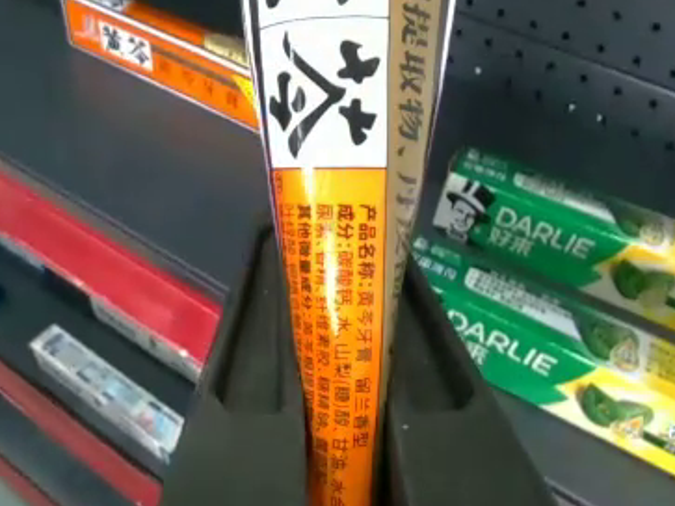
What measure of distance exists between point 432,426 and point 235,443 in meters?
0.03

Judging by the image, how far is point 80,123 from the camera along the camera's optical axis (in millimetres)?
405

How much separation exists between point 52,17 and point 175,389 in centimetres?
41.3

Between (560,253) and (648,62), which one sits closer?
(560,253)

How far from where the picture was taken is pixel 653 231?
324mm

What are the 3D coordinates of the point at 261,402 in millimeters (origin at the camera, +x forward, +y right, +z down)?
(83, -10, 21)

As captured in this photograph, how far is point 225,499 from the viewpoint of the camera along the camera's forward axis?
6.9 centimetres

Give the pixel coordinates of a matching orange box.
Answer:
(330, 190)

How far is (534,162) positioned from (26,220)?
333 mm

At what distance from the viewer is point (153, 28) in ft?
1.36

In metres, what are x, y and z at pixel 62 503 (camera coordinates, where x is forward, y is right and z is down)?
(0.927, -0.432, 0.395)

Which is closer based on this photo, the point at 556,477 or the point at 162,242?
the point at 556,477

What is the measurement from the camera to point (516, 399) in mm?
303

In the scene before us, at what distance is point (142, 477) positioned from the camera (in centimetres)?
63.6

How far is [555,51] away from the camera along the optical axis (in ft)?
1.43

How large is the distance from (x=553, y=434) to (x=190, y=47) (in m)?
0.32

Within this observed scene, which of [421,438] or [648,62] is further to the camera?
[648,62]

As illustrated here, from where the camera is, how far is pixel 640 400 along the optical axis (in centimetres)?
26.8
